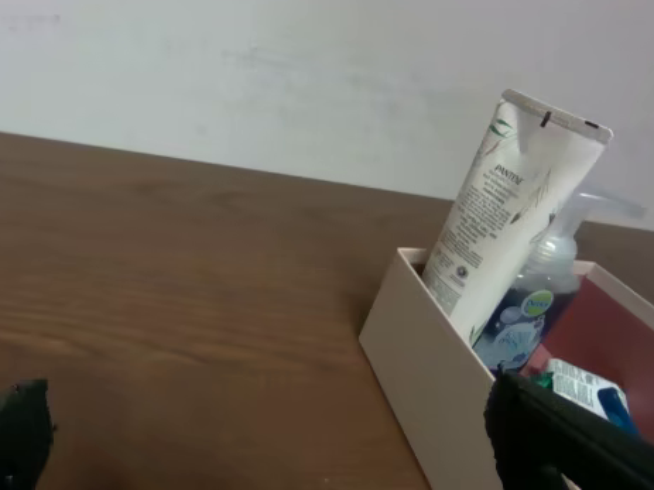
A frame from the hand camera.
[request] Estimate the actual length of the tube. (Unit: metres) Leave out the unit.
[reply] 0.127
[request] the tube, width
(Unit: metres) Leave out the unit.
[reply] 0.054
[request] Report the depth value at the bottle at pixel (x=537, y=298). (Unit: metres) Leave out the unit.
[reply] 0.314
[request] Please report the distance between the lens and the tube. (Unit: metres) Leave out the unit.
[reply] 0.244
